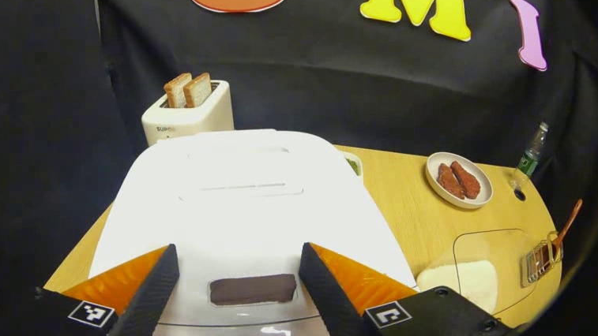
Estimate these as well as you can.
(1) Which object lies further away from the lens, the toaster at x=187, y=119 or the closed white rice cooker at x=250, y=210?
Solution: the toaster
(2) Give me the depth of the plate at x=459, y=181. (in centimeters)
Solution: 53.4 centimeters
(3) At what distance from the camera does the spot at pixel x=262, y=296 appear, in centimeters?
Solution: 13.9 centimeters
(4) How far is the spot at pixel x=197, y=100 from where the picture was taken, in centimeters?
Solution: 40.1 centimeters
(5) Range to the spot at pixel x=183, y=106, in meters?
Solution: 0.400 meters
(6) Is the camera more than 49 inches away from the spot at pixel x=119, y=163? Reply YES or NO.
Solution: NO
